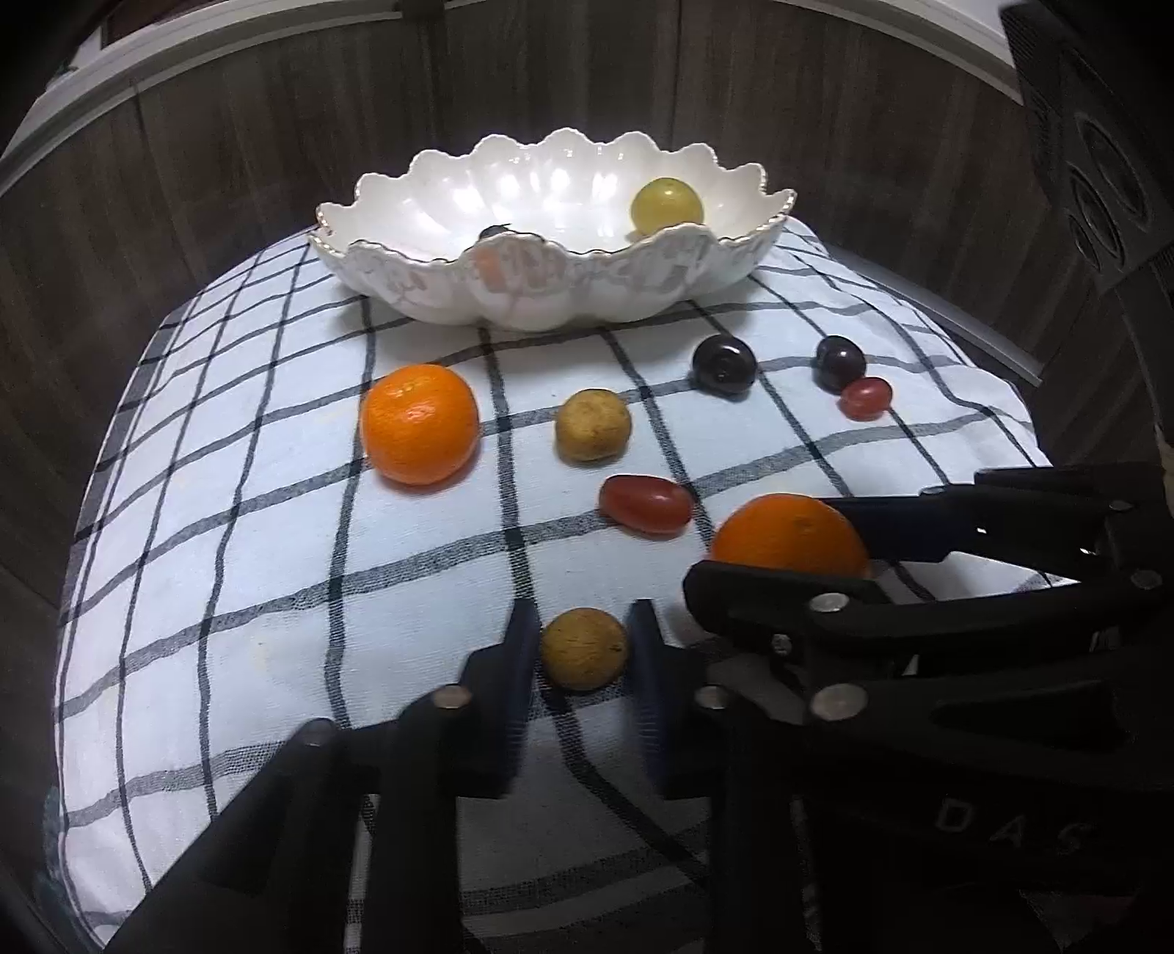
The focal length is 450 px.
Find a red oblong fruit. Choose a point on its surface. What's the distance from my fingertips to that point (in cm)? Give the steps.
Where the fingertips would meet: at (579, 616), depth ≈ 13.1 cm
Red oblong fruit: at (646, 505), depth ≈ 13.8 cm
Forward = object depth − fingertip depth = 13.8 − 13.1 = 0.7 cm
Right of the fingertips ≈ 2.1 cm
Down from the fingertips ≈ -3.3 cm
Distance = √(forward² + right² + down²) = √(0.7² + 2.1² + (-3.3)²) = 4.0 cm
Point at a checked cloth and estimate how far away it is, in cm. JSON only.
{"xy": [221, 514], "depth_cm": 14.8}
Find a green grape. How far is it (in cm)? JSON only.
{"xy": [666, 210], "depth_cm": 23.5}
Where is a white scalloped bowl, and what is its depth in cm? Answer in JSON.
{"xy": [558, 254], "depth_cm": 13.9}
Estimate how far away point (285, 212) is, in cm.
38.4
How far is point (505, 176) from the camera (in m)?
0.30
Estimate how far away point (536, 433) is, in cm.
17.3
